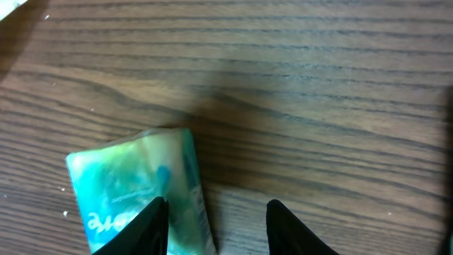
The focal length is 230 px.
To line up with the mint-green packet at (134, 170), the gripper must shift left.
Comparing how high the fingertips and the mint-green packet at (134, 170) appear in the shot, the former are lower.
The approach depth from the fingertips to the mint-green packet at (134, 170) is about 0.009 meters.
